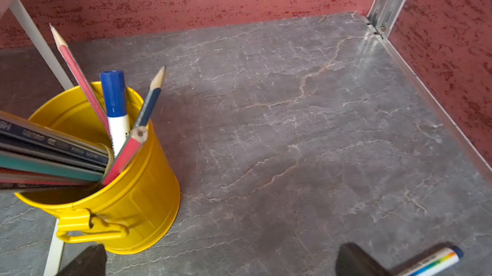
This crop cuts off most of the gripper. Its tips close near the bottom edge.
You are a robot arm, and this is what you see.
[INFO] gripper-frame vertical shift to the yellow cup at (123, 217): 4.5 centimetres down
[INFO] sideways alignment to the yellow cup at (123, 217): 6.6 centimetres left
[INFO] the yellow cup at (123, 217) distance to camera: 17.1 centimetres
